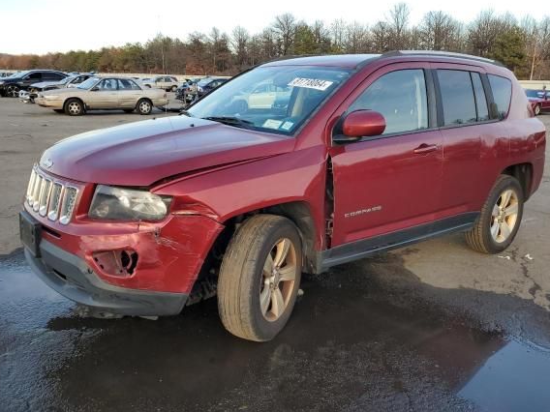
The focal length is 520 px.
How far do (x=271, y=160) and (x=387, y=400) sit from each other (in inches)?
60.7

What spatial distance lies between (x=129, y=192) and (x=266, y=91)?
5.52 ft

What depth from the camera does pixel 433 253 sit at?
5338 millimetres

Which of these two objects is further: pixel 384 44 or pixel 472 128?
pixel 384 44

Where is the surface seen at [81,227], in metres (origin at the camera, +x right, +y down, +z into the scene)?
(-1.06, 0.12, 2.85)

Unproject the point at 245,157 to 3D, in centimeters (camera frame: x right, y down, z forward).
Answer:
(-18, -29, 310)

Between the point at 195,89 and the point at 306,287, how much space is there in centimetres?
2993

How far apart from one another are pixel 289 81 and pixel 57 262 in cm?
215

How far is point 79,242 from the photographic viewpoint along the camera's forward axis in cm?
284

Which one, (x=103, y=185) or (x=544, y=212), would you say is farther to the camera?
(x=544, y=212)

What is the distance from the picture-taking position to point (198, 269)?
293 cm

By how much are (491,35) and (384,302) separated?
8546cm

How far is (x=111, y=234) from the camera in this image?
2778 millimetres

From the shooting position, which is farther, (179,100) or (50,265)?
(179,100)

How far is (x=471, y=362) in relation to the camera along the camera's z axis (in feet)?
10.8

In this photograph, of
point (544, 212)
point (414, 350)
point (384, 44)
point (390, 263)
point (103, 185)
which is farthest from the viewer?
point (384, 44)

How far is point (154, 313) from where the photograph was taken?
2.91m

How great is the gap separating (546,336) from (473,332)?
0.52 m

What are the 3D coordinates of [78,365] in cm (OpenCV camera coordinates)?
(-117, 95, 311)

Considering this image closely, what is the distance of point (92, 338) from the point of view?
3.41m

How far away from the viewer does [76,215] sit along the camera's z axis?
291 cm

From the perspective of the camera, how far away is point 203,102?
183 inches

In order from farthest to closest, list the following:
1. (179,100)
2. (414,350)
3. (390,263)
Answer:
(179,100), (390,263), (414,350)
